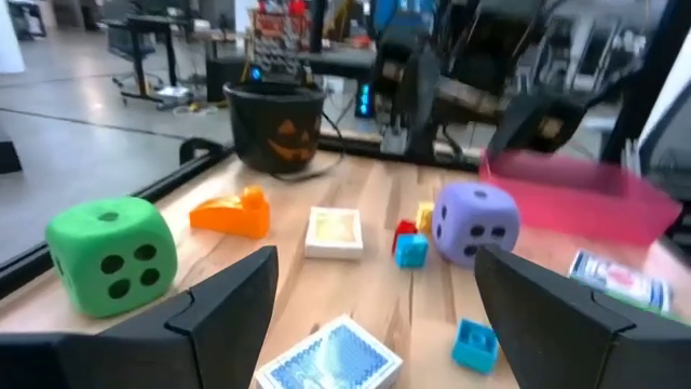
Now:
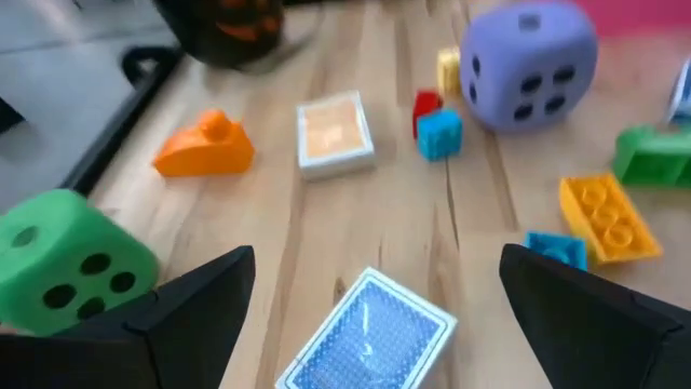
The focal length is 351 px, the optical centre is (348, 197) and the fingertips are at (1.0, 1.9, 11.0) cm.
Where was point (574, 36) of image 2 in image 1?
[507, 209]
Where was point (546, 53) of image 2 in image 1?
[489, 214]
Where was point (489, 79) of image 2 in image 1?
[451, 222]
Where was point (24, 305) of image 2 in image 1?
[89, 257]
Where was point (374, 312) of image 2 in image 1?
[343, 342]
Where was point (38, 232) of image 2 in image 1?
[118, 216]
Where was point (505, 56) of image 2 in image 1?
[464, 209]
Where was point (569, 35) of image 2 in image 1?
[504, 208]
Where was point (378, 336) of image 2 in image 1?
[343, 358]
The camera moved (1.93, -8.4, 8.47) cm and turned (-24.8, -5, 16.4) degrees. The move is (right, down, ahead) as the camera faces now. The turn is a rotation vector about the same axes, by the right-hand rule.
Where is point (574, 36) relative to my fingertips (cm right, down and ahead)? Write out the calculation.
Same point in image 1: (507, 209)
Lens distortion: small
Without the rotation = (507, 209) rotated by (24.8, 5, -16.4) degrees = (540, -13)
Disparity in y = -13 - 36 = -49 px
Pixels from centre = -13 - 197 = -210 px
Depth = (focal length · move down - pixels from centre · move ahead) / disparity = (351 · (-8.4) - (-210) · 8.47) / (-49) = (-2948.4 - (-1778.7)) / (-49) = -1169.7 / (-49) = 23.9 cm
Right of the camera ≈ 15.6 cm
Down from the camera ≈ -11.2 cm
Offset = (right, down, depth) - fingertips = (15.6, -11.2, 23.9) - (1.0, 1.9, 11.0) = (14.6, -13.1, 12.9) cm
Would the fingertips close on that exact spot? no
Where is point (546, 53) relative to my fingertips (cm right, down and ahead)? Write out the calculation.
Same point in image 1: (489, 214)
Lens distortion: small
Without the rotation = (489, 214) rotated by (24.8, 5, -16.4) degrees = (519, 0)
Disparity in y = 0 - 53 = -53 px
Pixels from centre = 0 - 197 = -197 px
Depth = (focal length · move down - pixels from centre · move ahead) / disparity = (351 · (-8.4) - (-197) · 8.47) / (-53) = (-2948.4 - (-1668.59)) / (-53) = -1279.81 / (-53) = 24.1 cm
Right of the camera ≈ 13.7 cm
Down from the camera ≈ -10.1 cm
Offset = (right, down, depth) - fingertips = (13.7, -10.1, 24.1) - (1.0, 1.9, 11.0) = (12.7, -12.0, 13.1) cm
Would the fingertips close on that exact spot? no
